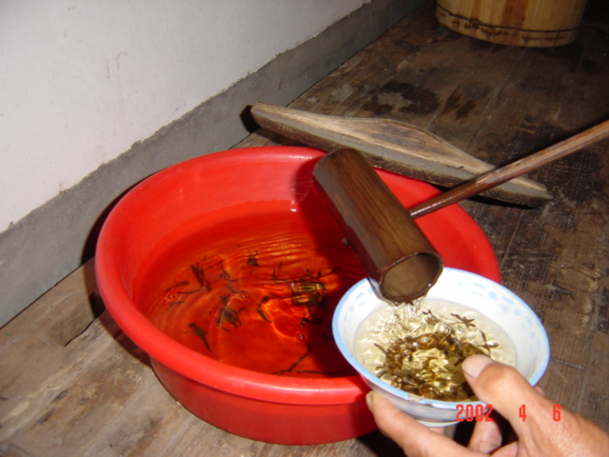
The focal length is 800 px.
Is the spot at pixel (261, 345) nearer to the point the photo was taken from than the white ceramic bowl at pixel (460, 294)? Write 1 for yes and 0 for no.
0
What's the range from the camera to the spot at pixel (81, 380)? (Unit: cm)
Roughly 69.5 centimeters.
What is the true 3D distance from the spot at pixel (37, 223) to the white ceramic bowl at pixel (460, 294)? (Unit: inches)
Estimated: 16.4 inches.
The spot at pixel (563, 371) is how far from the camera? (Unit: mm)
Depth: 718 millimeters.
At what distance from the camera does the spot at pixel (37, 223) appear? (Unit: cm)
The spot at pixel (37, 223) sits about 77.8 centimeters away.
